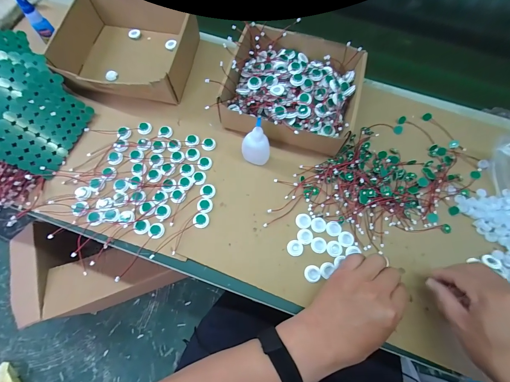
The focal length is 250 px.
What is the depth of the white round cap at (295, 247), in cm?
37.5
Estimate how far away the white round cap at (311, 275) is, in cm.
36.3
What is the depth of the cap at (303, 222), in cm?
38.9
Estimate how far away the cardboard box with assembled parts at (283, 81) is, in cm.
43.2
